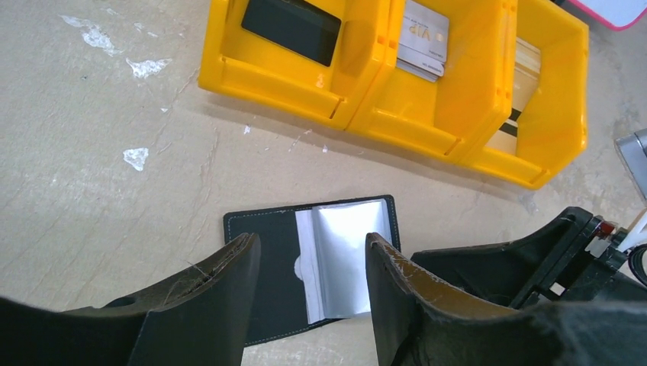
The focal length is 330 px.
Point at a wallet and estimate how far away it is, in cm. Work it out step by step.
Location: (310, 293)
Opposite edges: (307, 204), (324, 324)
Span in the image = √((324 − 307)² + (324 − 204)²) = 121 px
True span ≈ 10.2 cm
Distance = focal length × true span / span in the image = 330 × 10.2 / 121 = 27.8 cm
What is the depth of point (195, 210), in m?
0.25
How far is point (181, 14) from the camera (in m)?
0.26
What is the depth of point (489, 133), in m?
0.29
